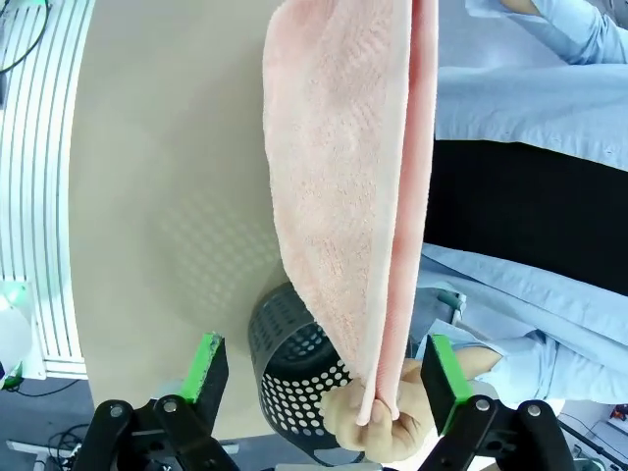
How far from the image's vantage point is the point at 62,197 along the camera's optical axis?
566 mm

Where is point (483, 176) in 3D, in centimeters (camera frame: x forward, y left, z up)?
(52.1, -26.8, 10.8)

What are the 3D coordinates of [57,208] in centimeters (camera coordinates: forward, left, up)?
(56.7, 51.5, 6.8)

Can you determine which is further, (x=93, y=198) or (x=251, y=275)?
(x=251, y=275)

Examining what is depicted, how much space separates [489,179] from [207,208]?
0.451 meters

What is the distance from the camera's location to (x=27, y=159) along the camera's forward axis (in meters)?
0.519

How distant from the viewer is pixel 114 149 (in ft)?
1.539

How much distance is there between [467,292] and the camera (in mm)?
521

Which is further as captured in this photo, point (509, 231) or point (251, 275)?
point (251, 275)

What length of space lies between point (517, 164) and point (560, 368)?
0.309 meters

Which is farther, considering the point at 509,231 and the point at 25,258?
the point at 25,258

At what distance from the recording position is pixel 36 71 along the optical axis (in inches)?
19.04

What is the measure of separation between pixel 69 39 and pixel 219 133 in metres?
0.417

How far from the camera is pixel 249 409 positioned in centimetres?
64.8

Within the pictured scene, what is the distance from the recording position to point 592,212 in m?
0.369

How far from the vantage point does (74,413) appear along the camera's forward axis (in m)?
1.327

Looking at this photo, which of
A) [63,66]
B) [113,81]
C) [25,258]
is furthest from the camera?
[25,258]

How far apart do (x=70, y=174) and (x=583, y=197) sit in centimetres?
74.8

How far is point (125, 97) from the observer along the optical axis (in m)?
0.457

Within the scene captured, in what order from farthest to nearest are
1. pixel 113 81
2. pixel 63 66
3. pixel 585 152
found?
pixel 63 66 > pixel 113 81 > pixel 585 152

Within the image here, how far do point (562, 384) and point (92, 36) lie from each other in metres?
0.881

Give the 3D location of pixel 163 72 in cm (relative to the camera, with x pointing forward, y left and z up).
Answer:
(46.9, 23.8, 26.5)

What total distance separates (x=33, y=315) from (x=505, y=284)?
35.39 inches
